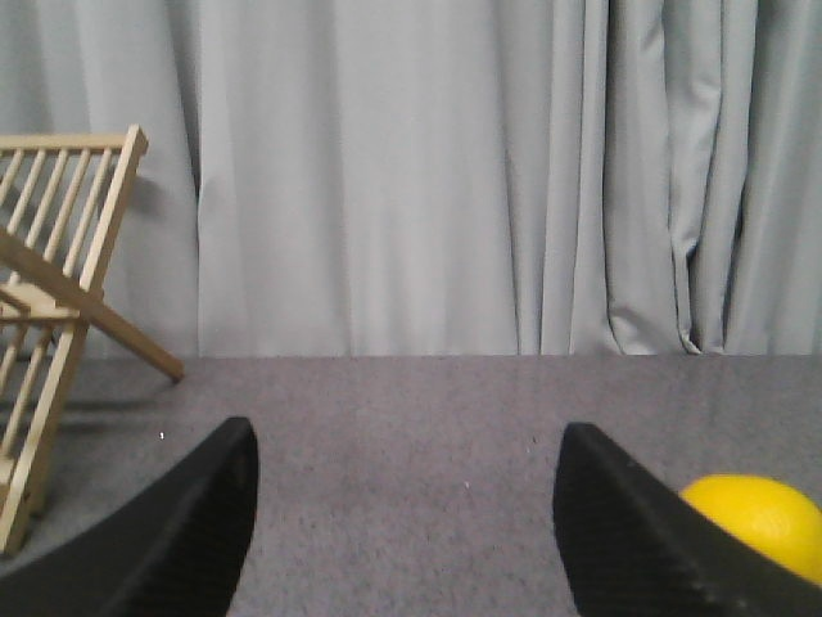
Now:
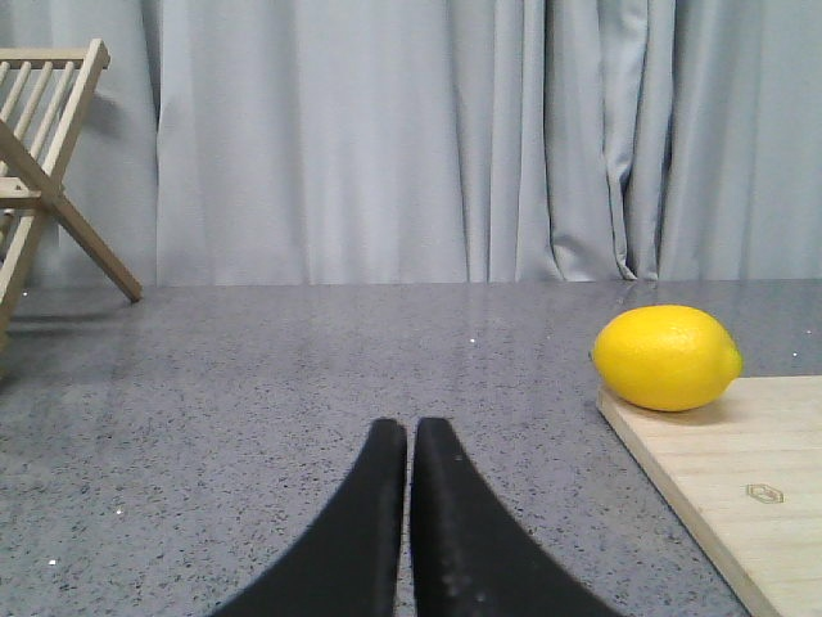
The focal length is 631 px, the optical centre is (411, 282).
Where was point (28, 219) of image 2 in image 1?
[68, 336]
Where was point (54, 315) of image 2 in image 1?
[97, 401]
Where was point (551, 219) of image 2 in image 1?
[609, 290]
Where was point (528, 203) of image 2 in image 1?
[584, 277]
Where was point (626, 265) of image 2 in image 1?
[689, 340]
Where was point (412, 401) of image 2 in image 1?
[467, 548]
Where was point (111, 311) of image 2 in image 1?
[153, 396]
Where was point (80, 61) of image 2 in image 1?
[118, 148]
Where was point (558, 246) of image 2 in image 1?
[615, 317]
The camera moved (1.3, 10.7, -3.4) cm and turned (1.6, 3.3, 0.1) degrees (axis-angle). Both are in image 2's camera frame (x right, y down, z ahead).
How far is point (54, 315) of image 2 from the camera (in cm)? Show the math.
Match in image 1: (97, 401)
Lens distortion: small
Corrected for the turn = (97, 401) rotated by (-1.6, -3.3, -0.1) degrees = (48, 424)
Shift in y = 424 - 315 = 109 px
Pixels from centre = 424 - 282 = 142 px
Depth = (focal length * move down - pixels from centre * move ahead) / shift = (631 * 10.7 - 142 * (-3.4)) / 109 = (6751.7 - (-482.8)) / 109 = 7234.5 / 109 = 66.4 cm
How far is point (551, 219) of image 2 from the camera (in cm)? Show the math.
Match in image 1: (609, 290)
Lens distortion: small
Corrected for the turn = (609, 290) rotated by (-1.6, -3.3, -0.1) degrees = (570, 307)
Shift in y = 307 - 219 = 88 px
Pixels from centre = 307 - 282 = 25 px
Depth = (focal length * move down - pixels from centre * move ahead) / shift = (631 * 10.7 - 25 * (-3.4)) / 88 = (6751.7 - (-85)) / 88 = 6836.7 / 88 = 77.7 cm
